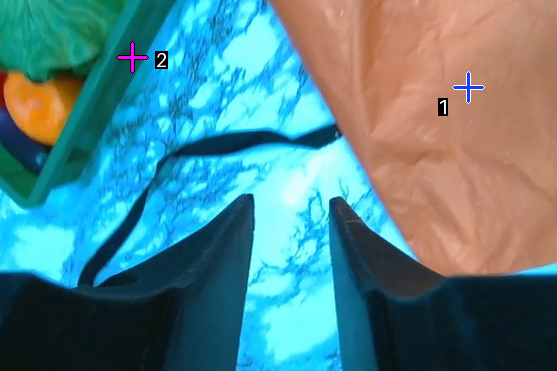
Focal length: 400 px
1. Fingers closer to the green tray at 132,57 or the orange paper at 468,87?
orange paper
